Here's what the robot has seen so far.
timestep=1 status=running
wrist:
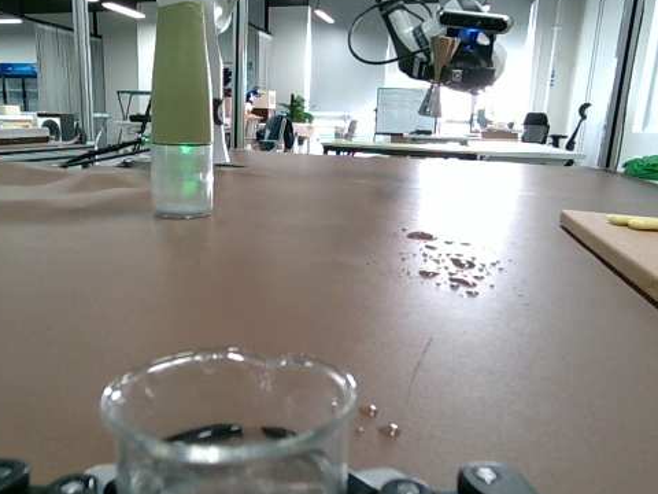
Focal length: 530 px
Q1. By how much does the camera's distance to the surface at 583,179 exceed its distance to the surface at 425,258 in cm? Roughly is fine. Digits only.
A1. 79

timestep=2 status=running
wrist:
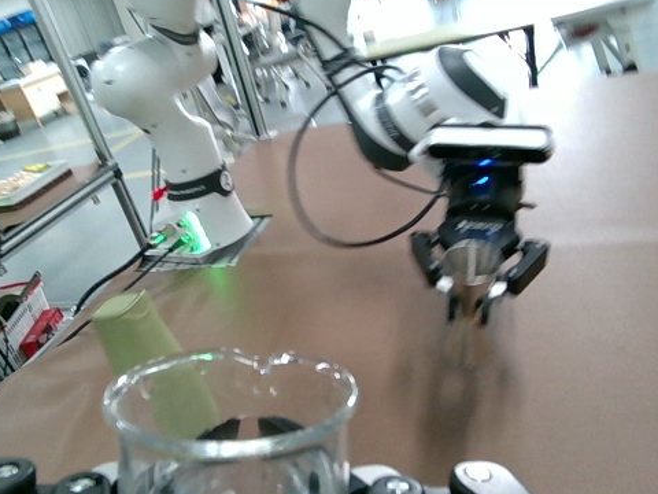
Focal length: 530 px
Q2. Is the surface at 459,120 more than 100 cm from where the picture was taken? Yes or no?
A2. no

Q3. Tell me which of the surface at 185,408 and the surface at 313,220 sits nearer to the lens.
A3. surface at 185,408

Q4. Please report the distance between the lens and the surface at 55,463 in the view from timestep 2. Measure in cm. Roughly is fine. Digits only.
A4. 62

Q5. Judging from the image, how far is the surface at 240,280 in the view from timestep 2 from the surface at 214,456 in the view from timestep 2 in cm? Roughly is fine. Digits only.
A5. 81

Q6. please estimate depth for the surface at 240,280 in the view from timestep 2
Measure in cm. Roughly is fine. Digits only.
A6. 90

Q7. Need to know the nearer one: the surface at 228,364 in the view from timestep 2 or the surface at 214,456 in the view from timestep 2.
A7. surface at 214,456 in the view from timestep 2

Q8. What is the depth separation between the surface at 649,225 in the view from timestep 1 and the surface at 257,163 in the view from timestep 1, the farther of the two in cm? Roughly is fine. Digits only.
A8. 71

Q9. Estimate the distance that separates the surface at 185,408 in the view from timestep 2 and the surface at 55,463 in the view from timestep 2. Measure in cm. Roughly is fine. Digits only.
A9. 60

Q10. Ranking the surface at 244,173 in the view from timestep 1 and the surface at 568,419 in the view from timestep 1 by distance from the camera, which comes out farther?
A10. surface at 244,173 in the view from timestep 1

